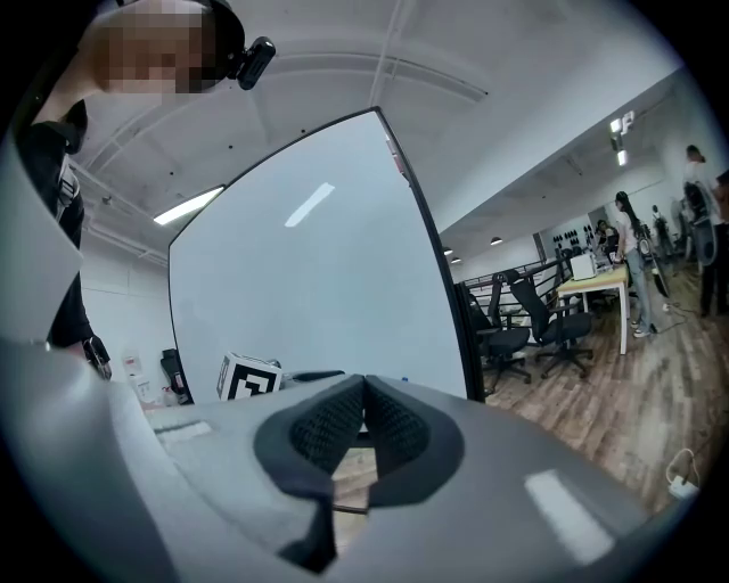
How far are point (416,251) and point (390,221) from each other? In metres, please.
0.09 meters.

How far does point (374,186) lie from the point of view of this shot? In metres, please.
0.37 meters.

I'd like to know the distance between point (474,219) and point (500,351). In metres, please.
2.89 meters.

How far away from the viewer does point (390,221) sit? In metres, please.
0.36 meters.

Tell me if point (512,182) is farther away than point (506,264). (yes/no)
No.

